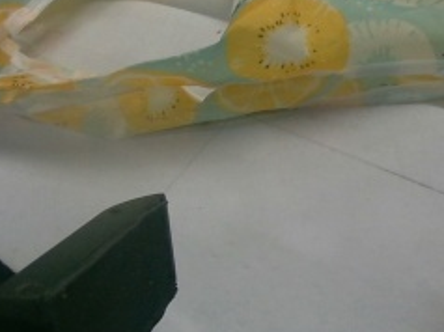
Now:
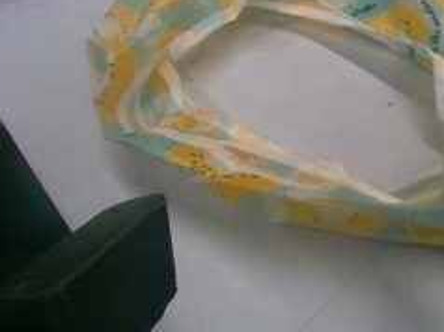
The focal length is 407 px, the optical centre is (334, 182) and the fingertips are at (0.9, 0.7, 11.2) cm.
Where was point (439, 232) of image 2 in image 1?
[242, 90]
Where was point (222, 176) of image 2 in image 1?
[42, 86]
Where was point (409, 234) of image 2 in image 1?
[223, 102]
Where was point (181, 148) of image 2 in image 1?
[5, 77]
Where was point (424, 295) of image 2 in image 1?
[252, 156]
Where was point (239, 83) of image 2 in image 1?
[83, 47]
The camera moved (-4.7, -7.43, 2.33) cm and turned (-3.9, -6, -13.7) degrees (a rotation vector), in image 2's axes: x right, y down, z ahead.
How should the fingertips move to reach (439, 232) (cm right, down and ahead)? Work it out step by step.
Same point in image 1: (242, 90)
Lens distortion: small
Corrected for the turn = (242, 90) rotated by (3.9, 6, 13.7) degrees = (312, 48)
Parallax in y = 48 − 232 = -184 px
Pixels from centre = 48 − 182 = -134 px
Depth = (focal length × move down − pixels from centre × move ahead) / parallax = (407 × (-7.43) − (-134) × 2.33) / (-184) = (-3024.01 − (-312.22)) / (-184) = -2711.79 / (-184) = 14.7 cm
Right of the camera = (x − centre x) × depth / focal length = (439 − 334) × 14.7 / 407 = 3.8 cm
Down from the camera = (y − centre y) × depth / focal length = (232 − 182) × 14.7 / 407 = 1.8 cm
Offset = (right, down, depth) − fingertips = (3.8, 1.8, 14.7) − (0.9, 0.7, 11.2) = (2.9, 1.1, 3.5) cm
Would the fingertips close on that exact spot? no
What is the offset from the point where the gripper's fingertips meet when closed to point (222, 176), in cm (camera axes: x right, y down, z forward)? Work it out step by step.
Same point in image 1: (42, 86)
Lens distortion: small
Corrected for the turn = (42, 86) rotated by (3.9, 6, 13.7) degrees = (128, 4)
Parallax in y = 4 − 176 = -172 px
Pixels from centre = 4 − 182 = -178 px
Depth = (focal length × move down − pixels from centre × move ahead) / parallax = (407 × (-7.43) − (-178) × 2.33) / (-172) = (-3024.01 − (-414.74)) / (-172) = -2609.27 / (-172) = 15.2 cm
Right of the camera = (x − centre x) × depth / focal length = (222 − 334) × 15.2 / 407 = -4.2 cm
Down from the camera = (y − centre y) × depth / focal length = (176 − 182) × 15.2 / 407 = -0.2 cm
Offset = (right, down, depth) − fingertips = (-4.2, -0.2, 15.2) − (0.9, 0.7, 11.2) = (-5.1, -0.9, 4.0) cm
Would the fingertips close on that exact spot? no
